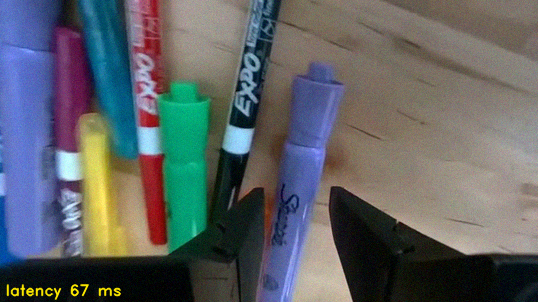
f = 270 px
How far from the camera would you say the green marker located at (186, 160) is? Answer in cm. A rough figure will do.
10 centimeters
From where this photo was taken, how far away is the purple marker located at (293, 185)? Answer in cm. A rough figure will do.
11 centimeters
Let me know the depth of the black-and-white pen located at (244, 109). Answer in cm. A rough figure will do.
10 centimeters
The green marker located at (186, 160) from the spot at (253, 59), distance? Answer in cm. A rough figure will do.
4 centimeters
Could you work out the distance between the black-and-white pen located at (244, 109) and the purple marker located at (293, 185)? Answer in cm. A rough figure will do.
3 centimeters
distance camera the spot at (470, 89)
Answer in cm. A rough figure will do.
10 centimeters
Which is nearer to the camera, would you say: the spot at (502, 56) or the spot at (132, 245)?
the spot at (502, 56)
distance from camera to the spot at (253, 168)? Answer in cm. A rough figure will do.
12 centimeters
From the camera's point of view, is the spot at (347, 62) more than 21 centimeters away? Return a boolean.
false
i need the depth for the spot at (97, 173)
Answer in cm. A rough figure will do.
11 centimeters
